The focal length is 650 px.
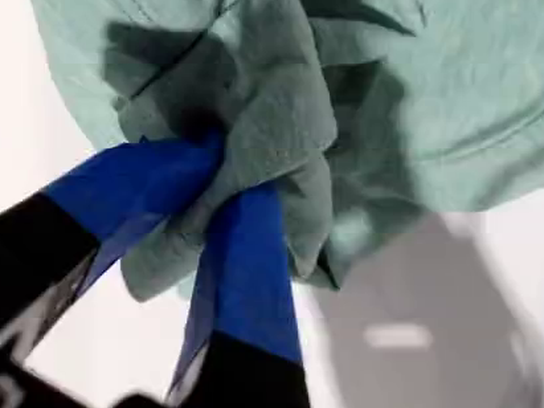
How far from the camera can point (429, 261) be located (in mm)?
227

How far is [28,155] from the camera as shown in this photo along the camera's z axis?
0.872 feet

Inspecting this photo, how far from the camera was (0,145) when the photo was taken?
26.8cm

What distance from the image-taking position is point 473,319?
0.23m

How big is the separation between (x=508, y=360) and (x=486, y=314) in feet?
0.06

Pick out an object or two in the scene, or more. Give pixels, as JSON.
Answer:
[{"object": "tshirt", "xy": [490, 73]}]

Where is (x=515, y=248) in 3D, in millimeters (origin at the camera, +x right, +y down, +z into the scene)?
(76, 14, 214)

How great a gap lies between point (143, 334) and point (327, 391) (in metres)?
0.09

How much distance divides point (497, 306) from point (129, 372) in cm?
16.8

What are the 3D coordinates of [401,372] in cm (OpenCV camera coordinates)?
(4.7, 6.1, 24.2)

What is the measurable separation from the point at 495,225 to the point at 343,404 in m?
0.09

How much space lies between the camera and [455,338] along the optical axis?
0.23 m

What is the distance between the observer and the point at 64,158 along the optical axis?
26.3cm

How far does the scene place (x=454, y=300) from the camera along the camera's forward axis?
0.23m

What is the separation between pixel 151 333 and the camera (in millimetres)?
289
